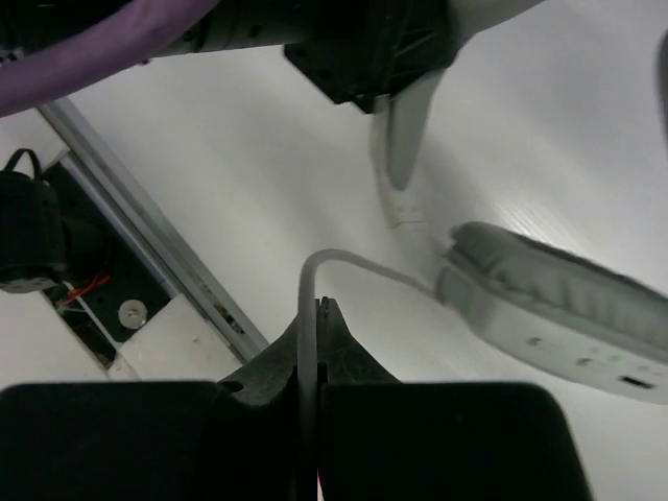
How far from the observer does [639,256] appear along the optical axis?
371mm

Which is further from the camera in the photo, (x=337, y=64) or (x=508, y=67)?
(x=508, y=67)

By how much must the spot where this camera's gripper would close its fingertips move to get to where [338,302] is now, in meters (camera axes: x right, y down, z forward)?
(0.008, 0.028, 0.251)

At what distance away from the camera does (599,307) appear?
6.35 inches

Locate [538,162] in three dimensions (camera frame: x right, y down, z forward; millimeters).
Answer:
(192, -87, 389)

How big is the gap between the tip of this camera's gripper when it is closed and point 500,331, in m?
0.08

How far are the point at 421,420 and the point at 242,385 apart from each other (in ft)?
0.16

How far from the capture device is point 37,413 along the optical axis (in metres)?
0.03

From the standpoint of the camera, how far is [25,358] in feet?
1.42

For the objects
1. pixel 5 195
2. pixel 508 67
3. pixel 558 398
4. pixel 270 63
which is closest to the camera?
pixel 5 195

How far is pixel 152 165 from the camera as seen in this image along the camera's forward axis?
17.15 inches

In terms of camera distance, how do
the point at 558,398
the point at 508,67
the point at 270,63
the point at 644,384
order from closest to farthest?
the point at 644,384
the point at 558,398
the point at 508,67
the point at 270,63

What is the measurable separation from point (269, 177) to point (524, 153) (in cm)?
24.9

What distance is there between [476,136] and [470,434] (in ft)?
1.34

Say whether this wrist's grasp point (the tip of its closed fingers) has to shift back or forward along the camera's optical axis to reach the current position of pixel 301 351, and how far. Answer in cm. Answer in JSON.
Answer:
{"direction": "back", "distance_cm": 5.5}

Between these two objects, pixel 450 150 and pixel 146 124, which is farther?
pixel 146 124

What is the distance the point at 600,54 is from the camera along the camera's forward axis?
0.39m

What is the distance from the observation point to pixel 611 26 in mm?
391

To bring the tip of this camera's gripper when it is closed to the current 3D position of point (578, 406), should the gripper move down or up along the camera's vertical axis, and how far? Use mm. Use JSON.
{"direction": "down", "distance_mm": 118}

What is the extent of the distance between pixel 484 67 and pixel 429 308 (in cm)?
24.2

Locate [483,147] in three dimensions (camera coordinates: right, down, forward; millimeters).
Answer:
(142, -102, 396)

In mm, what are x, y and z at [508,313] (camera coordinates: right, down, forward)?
(71, 25, 170)

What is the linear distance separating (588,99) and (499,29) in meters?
0.11

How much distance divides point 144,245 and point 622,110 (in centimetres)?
48.8

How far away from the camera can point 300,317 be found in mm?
122

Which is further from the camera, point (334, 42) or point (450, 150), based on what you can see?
point (450, 150)

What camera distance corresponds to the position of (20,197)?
1.011 ft
